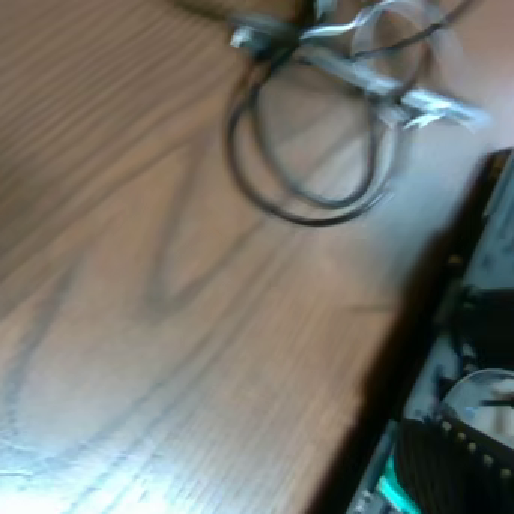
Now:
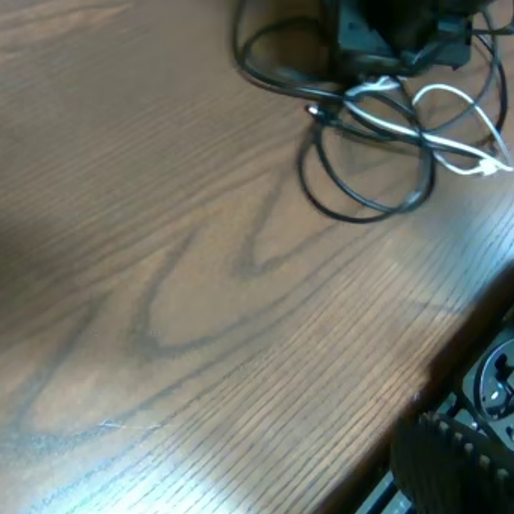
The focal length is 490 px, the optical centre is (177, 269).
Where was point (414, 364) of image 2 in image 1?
[347, 385]
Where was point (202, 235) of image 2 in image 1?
[89, 265]
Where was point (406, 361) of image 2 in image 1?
[340, 384]
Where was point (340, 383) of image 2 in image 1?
[275, 435]
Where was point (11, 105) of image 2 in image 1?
out of view
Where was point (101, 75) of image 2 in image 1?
out of view
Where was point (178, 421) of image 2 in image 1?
out of view
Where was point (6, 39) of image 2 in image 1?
out of view
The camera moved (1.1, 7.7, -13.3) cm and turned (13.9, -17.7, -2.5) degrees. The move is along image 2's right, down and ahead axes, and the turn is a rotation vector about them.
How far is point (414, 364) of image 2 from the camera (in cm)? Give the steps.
In image 1: (347, 385)
Lens distortion: small
With the camera's turn undone = (347, 385) rotated by (-13.9, 17.7, 2.5) degrees = (567, 574)
Parallax in y = 574 − 364 = 210 px
Pixels from centre = 574 − 269 = 305 px
Depth = (focal length × move down − pixels from centre × move ahead) / parallax = (490 × 7.7 − 305 × (-13.3)) / 210 = (3773 − (-4056.5)) / 210 = 7829.5 / 210 = 37.3 cm
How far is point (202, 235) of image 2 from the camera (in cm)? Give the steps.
In image 1: (89, 265)
Lens distortion: small
With the camera's turn undone = (89, 265) rotated by (-13.9, 17.7, 2.5) degrees = (240, 386)
Parallax in y = 386 − 235 = 151 px
Pixels from centre = 386 − 269 = 117 px
Depth = (focal length × move down − pixels from centre × move ahead) / parallax = (490 × 7.7 − 117 × (-13.3)) / 151 = (3773 − (-1556.1)) / 151 = 5329.1 / 151 = 35.3 cm
